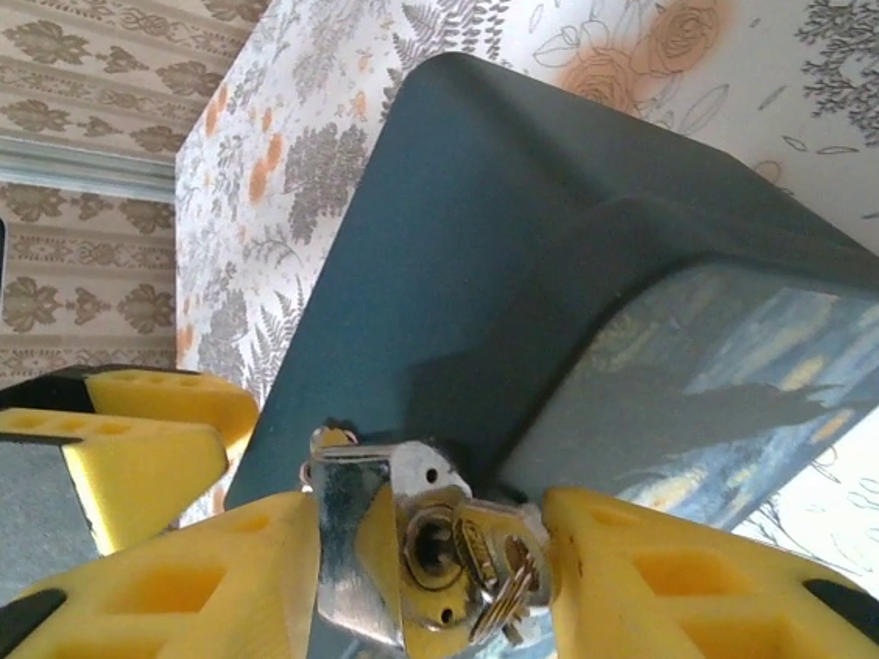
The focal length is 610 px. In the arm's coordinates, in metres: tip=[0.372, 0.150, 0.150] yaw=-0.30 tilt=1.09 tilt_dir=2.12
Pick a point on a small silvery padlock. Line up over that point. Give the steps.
Small silvery padlock: pixel (363, 527)
Spot straight below the gripper: (429, 516)
Gap right in the image ≈ -0.009 m
Gap up in the image ≈ -0.002 m
Image right, in the arm's axes = (cos(yaw), sin(yaw)) = (cos(-0.30), sin(-0.30)) = (0.955, -0.296)
Image up, in the arm's axes = (-sin(yaw), cos(yaw)) = (0.296, 0.955)
Move = gap right × image right + gap up × image up = -0.009 × (0.955, -0.296) + (-0.002) × (0.296, 0.955) = (-0.009, 0.001) m
Target = tip + move = (0.372, 0.150) + (-0.009, 0.001) = (0.363, 0.151) m
Distance to move = √((-0.009)² + 0.001²) = 0.009 m
Lined up before moving (within 0.02 m)? 0.009 < 0.02, so yes
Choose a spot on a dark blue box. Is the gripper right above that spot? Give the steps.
Dark blue box: pixel (480, 254)
Spot straight below the gripper: (429, 516)
Gap right in the image ≈ 0.004 m
Gap up in the image ≈ 0.042 m
Image right, in the arm's axes = (cos(yaw), sin(yaw)) = (cos(-0.30), sin(-0.30)) = (0.955, -0.296)
Image up, in the arm's axes = (-sin(yaw), cos(yaw)) = (0.296, 0.955)
Move = gap right × image right + gap up × image up = 0.004 × (0.955, -0.296) + 0.042 × (0.296, 0.955) = (0.016, 0.039) m
Target = tip + move = (0.372, 0.150) + (0.016, 0.039) = (0.388, 0.189) m
Distance to move = √(0.016² + 0.039²) = 0.042 m
Lined up (within 0.02 m)? 0.042 ≥ 0.02, so no
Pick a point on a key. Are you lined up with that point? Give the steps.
Key: pixel (504, 566)
Spot straight below the gripper: (429, 516)
Gap right in the image ≈ 0.009 m
Gap up in the image ≈ -0.007 m
Image right, in the arm's axes = (cos(yaw), sin(yaw)) = (cos(-0.30), sin(-0.30)) = (0.955, -0.296)
Image up, in the arm's axes = (-sin(yaw), cos(yaw)) = (0.296, 0.955)
Move = gap right × image right + gap up × image up = 0.009 × (0.955, -0.296) + (-0.007) × (0.296, 0.955) = (0.007, -0.009) m
Target = tip + move = (0.372, 0.150) + (0.007, -0.009) = (0.379, 0.141) m
Distance to move = √(0.007² + (-0.009)²) = 0.011 m
Lined up (within 0.02 m)? 0.011 < 0.02, so yes
